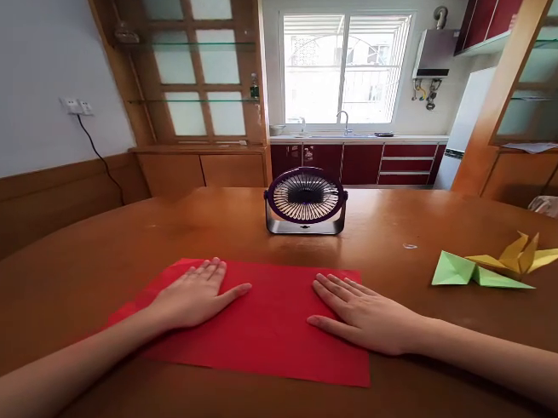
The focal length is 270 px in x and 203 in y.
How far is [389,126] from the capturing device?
3.44 m

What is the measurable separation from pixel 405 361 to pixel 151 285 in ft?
1.14

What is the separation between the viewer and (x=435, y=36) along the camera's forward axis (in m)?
2.94

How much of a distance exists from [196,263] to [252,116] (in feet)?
5.66

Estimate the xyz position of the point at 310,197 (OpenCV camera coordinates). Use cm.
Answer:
(6.5, -2.8, 54.8)

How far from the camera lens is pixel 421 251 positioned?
46.8 cm

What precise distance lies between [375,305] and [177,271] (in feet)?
0.97

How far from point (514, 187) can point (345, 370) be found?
2084 millimetres

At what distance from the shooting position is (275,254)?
48.4cm

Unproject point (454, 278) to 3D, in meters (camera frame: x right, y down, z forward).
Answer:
(0.258, 0.137, 0.373)

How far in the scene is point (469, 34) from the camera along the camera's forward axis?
279.0cm

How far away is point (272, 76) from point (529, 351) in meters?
2.93

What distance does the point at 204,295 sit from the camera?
32.1cm

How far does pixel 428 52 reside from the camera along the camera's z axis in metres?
3.09

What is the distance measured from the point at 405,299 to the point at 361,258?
128 millimetres

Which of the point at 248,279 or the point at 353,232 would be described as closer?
the point at 248,279

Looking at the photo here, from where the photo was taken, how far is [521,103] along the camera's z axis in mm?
1639

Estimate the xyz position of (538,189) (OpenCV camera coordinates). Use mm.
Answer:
(1713, -172, 1702)

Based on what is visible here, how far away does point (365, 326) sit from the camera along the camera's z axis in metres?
0.26
